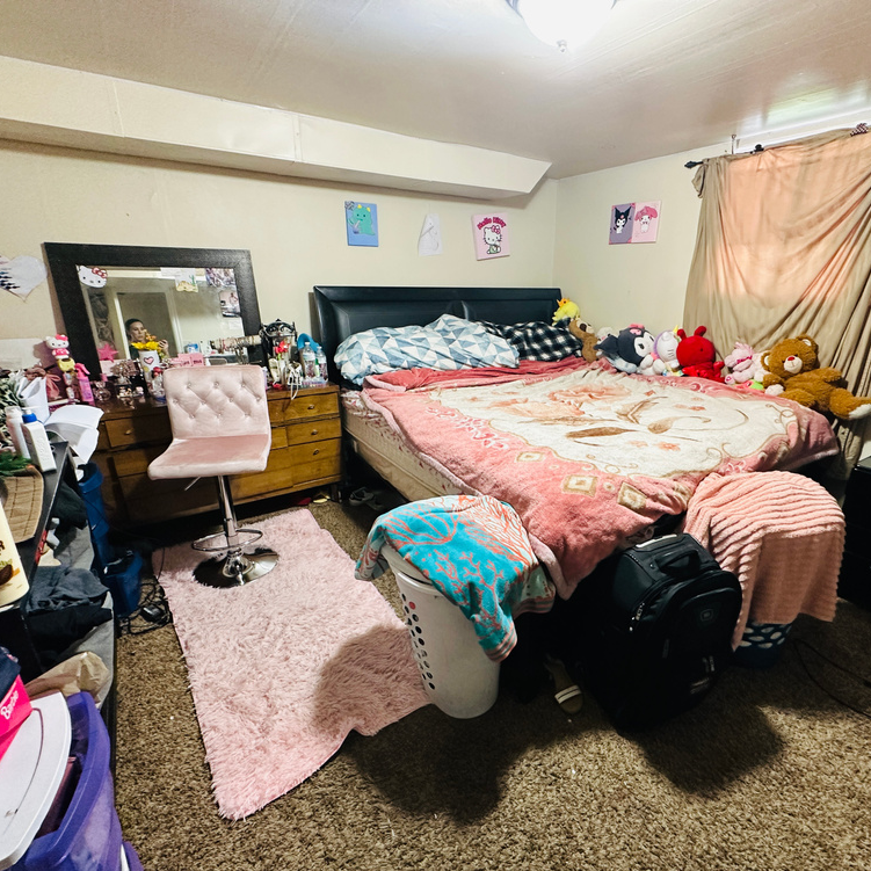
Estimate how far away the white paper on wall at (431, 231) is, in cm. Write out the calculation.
Opposite edges: (429, 213), (429, 255)
Real size: about 33.1 cm
Size in pixels = 255 - 213 = 42 px
Focal length: about 470 px
Distance = focal length * real size / size in pixels = 470 * 33.1 / 42 = 370.4 cm
